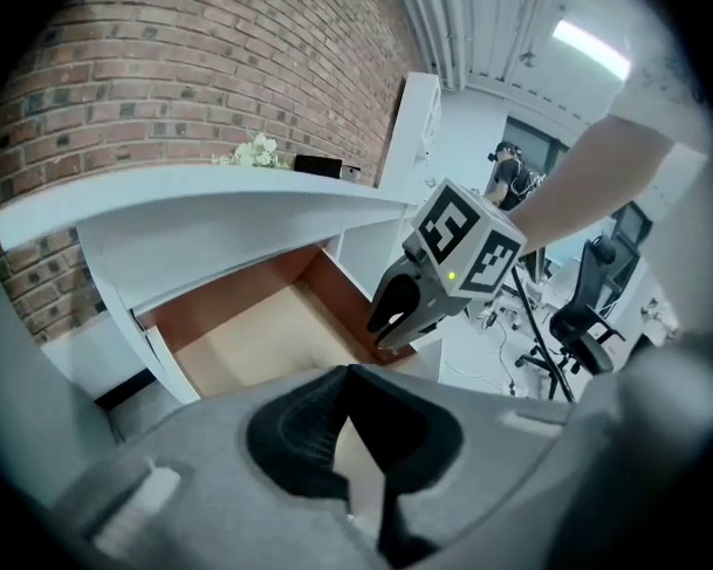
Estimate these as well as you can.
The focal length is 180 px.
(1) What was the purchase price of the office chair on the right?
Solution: The photo cannot show its price.
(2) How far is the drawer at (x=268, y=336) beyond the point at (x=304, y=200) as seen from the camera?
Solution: 7.8 cm
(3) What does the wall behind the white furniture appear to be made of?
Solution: It appears to be brick.
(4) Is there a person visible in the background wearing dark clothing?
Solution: Yes, there is.
